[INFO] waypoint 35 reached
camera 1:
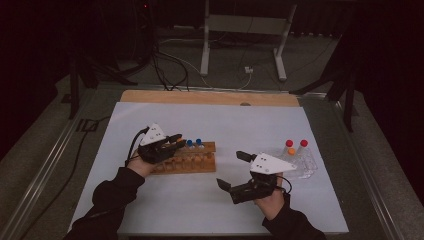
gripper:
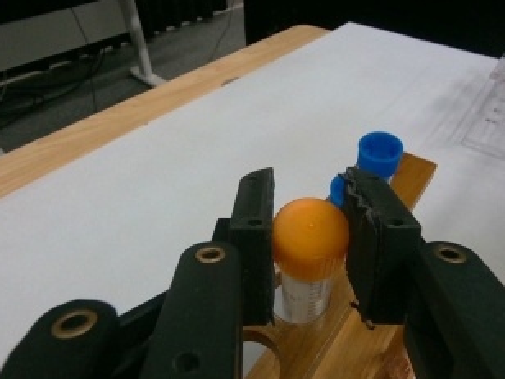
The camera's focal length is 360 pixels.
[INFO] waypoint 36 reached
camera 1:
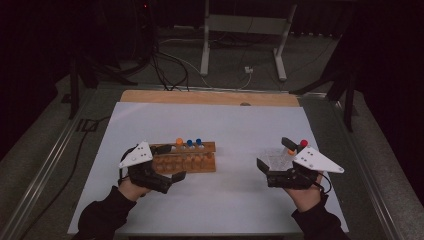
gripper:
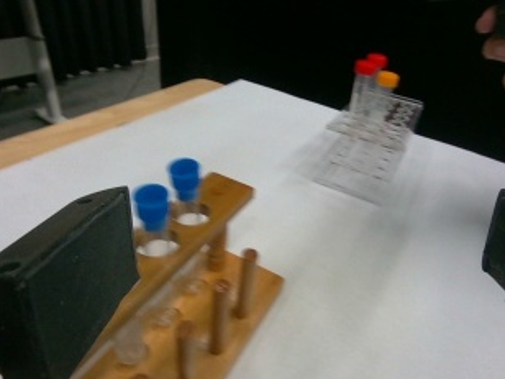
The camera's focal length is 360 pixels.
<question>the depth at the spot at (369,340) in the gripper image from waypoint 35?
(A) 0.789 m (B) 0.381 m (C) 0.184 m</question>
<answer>(C) 0.184 m</answer>
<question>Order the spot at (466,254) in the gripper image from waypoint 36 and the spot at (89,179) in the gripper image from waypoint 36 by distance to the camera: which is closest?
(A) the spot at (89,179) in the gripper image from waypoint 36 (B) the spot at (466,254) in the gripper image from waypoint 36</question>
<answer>(B) the spot at (466,254) in the gripper image from waypoint 36</answer>
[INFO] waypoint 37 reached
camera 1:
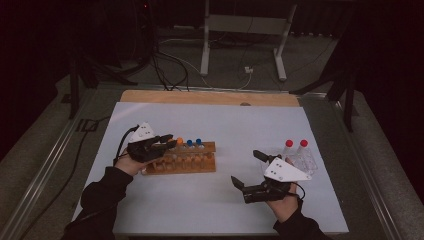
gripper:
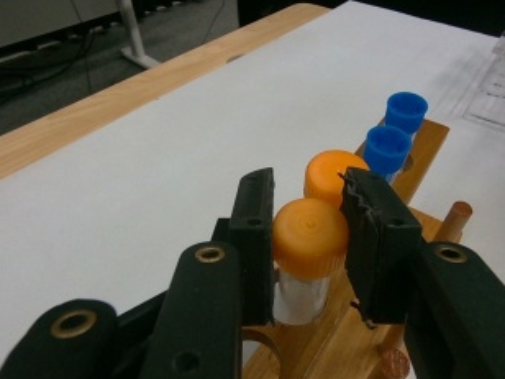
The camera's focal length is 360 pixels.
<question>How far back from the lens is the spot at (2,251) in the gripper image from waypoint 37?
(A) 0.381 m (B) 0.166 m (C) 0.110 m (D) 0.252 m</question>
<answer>(D) 0.252 m</answer>
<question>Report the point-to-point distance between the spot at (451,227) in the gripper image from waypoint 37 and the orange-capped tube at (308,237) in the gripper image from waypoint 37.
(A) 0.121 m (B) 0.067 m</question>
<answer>(A) 0.121 m</answer>
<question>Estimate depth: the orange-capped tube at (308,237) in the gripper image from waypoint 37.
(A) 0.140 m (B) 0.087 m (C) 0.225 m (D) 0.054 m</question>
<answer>(B) 0.087 m</answer>
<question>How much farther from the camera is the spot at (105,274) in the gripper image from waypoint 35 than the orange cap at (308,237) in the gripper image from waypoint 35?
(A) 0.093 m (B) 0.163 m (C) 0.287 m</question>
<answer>(B) 0.163 m</answer>
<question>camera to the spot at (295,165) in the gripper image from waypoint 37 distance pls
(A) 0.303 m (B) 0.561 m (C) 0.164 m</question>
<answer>(A) 0.303 m</answer>
